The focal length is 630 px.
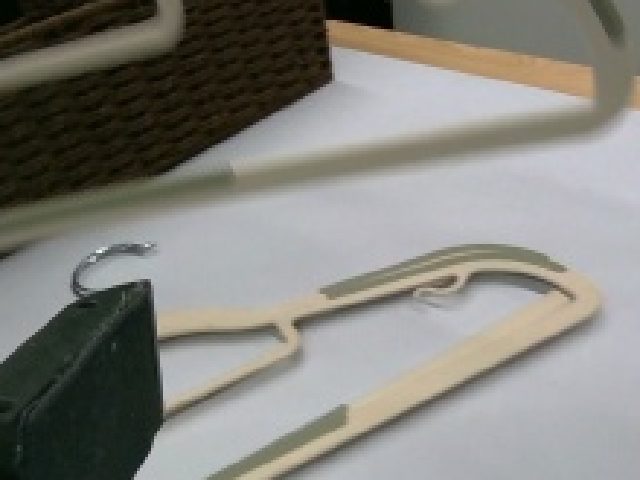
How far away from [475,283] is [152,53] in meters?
0.27

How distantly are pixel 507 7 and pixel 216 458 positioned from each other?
151.6 centimetres

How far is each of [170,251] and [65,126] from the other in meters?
0.11

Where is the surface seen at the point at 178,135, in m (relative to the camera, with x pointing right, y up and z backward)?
(-0.101, 0.075, -0.468)

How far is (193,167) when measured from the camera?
18.75 inches

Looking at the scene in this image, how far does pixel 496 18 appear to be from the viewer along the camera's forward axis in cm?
156.8

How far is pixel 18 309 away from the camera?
14.79 inches

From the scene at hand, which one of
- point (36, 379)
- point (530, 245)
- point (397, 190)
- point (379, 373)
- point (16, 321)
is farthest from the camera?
point (397, 190)

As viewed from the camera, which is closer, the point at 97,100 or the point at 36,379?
the point at 36,379

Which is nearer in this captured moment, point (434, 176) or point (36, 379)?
point (36, 379)

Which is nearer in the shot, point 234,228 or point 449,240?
point 449,240

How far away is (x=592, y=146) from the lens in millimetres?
406

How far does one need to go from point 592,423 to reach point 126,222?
0.32 metres

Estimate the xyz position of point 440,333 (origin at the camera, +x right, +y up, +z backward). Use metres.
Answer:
(0.058, -0.044, -0.297)

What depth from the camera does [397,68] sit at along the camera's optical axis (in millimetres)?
559

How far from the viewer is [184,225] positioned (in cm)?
41.6

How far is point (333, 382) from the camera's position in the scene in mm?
286

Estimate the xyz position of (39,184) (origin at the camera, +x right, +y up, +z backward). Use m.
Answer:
(-0.179, 0.035, -0.416)

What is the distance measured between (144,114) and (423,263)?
0.23 metres

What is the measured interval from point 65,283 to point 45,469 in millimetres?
345

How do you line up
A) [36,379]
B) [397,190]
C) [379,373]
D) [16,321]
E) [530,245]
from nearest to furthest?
[36,379], [379,373], [530,245], [16,321], [397,190]

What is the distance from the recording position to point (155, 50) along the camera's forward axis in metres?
0.44

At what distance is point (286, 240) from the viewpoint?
0.38 metres
